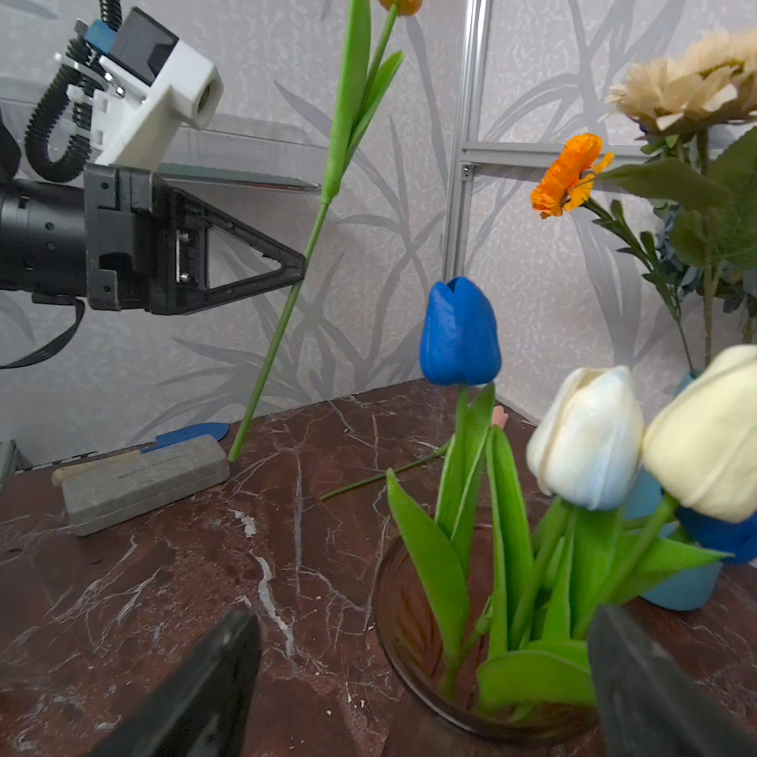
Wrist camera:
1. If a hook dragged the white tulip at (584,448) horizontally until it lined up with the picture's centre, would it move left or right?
left
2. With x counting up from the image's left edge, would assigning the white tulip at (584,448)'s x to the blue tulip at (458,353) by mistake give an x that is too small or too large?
too large
